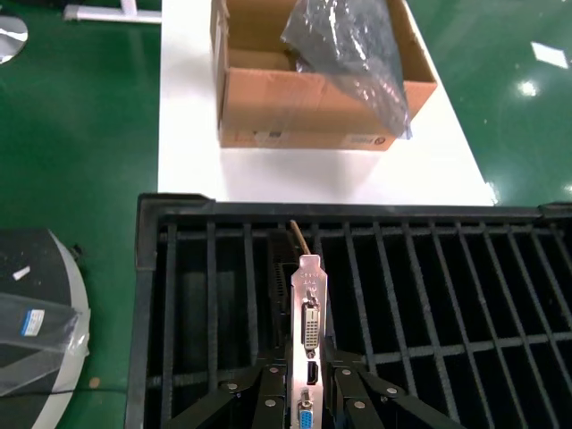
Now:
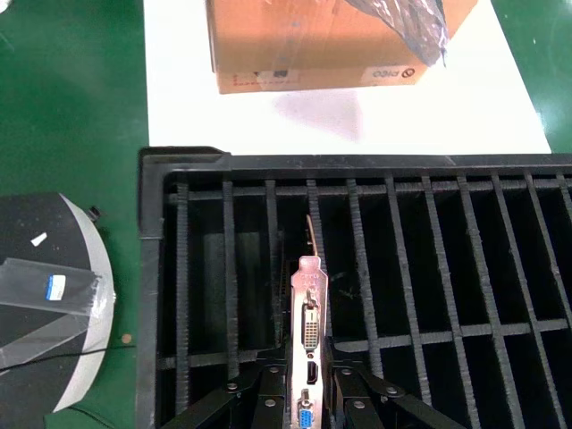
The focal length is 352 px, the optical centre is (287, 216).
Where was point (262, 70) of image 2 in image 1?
[260, 130]
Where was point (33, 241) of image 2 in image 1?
[15, 275]
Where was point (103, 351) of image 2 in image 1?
[71, 393]
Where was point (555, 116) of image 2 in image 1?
[505, 186]
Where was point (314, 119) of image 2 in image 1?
[300, 173]
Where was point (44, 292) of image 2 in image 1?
[19, 327]
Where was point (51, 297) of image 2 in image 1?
[26, 332]
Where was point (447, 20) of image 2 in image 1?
[409, 105]
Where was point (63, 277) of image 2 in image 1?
[41, 312]
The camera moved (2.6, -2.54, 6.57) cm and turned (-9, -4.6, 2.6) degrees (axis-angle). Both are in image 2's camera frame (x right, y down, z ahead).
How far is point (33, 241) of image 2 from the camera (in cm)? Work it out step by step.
Same point in image 1: (15, 275)
Lens distortion: small
Corrected for the turn = (15, 275) rotated by (9, 4.6, -2.6) degrees = (63, 228)
Disparity in x = 63 - 33 = 30 px
Pixels from centre = 63 - 287 = -224 px
Depth = (focal length * move right - pixels from centre * move ahead) / disparity = (352 * 2.6 - (-224) * 6.57) / 30 = (915.2 - (-1471.68)) / 30 = 2386.88 / 30 = 79.6 cm
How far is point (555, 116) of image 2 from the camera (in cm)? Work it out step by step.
Same point in image 1: (505, 186)
Lens distortion: small
Corrected for the turn = (505, 186) rotated by (9, 4.6, -2.6) degrees = (551, 114)
Disparity in x = 551 - 555 = -4 px, too small to triangulate
Depth by eye ≈ 150.7 cm
